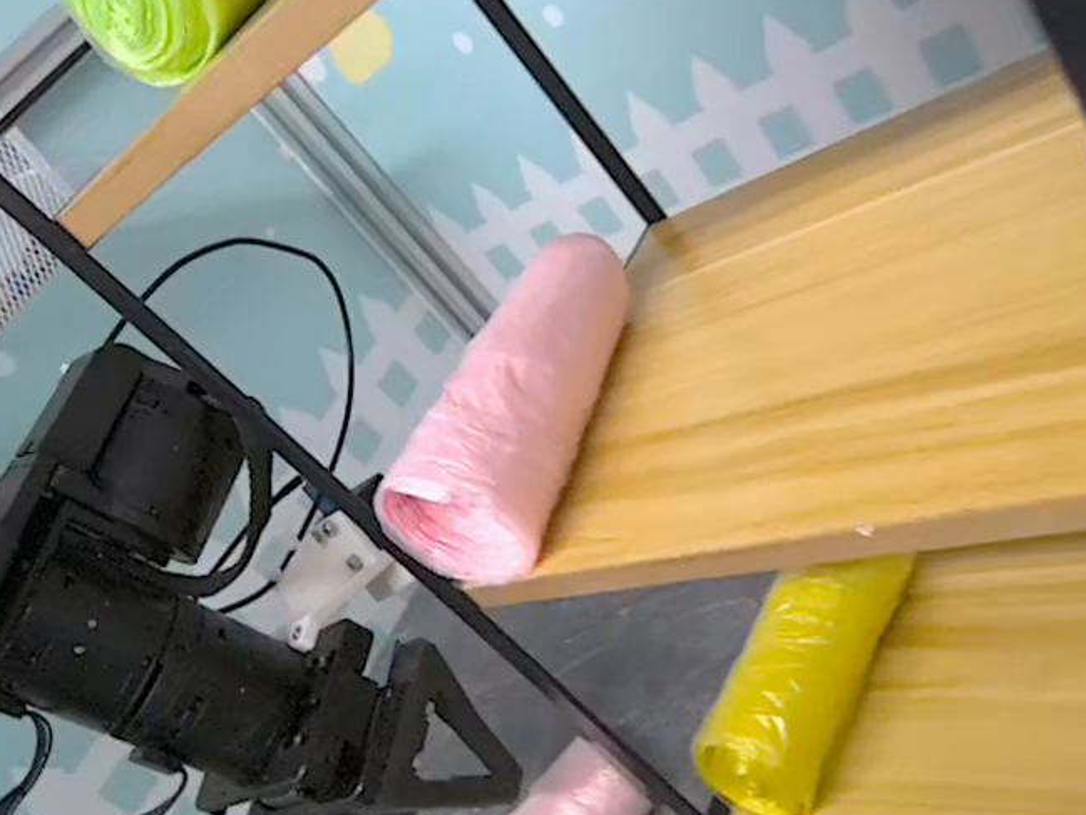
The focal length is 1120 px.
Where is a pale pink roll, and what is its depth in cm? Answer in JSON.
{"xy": [469, 487], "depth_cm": 37.0}
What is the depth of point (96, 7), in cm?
29.6
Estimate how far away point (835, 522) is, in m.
0.302
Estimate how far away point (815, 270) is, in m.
0.399
